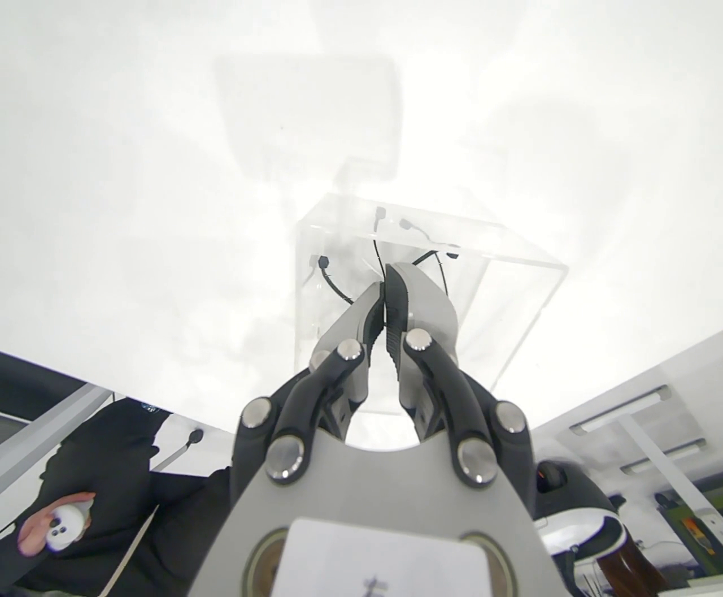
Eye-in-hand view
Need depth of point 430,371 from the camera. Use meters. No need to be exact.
0.08 m or so.
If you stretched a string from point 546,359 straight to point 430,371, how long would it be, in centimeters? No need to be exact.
Estimated: 14 cm.
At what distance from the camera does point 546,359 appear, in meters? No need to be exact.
0.17 m from the camera.
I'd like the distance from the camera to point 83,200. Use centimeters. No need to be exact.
Close to 11 cm.
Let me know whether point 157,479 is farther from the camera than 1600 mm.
no
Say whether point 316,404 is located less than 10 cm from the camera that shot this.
yes
